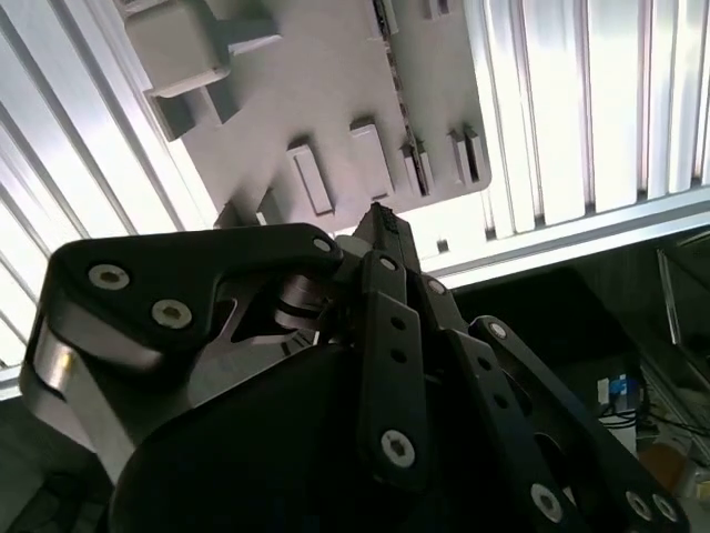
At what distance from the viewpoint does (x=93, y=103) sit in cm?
30.6

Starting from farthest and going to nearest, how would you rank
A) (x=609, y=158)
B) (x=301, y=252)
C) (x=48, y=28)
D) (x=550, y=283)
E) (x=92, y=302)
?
(x=550, y=283) → (x=609, y=158) → (x=48, y=28) → (x=301, y=252) → (x=92, y=302)

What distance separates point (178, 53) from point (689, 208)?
37.9 centimetres

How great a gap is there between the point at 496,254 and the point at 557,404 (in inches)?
10.93

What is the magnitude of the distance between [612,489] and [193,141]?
1.018 ft

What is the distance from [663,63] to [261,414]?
0.350 m

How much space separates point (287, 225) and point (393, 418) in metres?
0.063

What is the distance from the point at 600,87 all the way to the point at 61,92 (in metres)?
0.373

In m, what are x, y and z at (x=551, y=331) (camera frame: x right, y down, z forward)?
(0.508, 0.176, 1.121)

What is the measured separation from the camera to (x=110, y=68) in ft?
0.967

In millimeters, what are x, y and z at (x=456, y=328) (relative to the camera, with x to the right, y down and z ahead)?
(27, 17, 115)

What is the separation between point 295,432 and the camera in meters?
0.069

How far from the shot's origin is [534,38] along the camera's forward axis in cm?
28.3

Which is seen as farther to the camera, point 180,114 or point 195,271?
point 180,114

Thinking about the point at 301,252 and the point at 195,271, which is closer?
the point at 195,271

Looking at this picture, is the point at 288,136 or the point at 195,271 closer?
the point at 195,271

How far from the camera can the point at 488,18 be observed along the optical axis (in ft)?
0.912

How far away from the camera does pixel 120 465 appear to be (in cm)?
6.8

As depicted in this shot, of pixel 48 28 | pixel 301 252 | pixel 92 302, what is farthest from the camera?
pixel 48 28

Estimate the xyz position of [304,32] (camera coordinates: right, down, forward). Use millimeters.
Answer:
(-31, -147, 279)

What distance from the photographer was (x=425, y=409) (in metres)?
0.077

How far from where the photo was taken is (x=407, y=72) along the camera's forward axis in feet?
0.949

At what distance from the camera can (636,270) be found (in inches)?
49.54
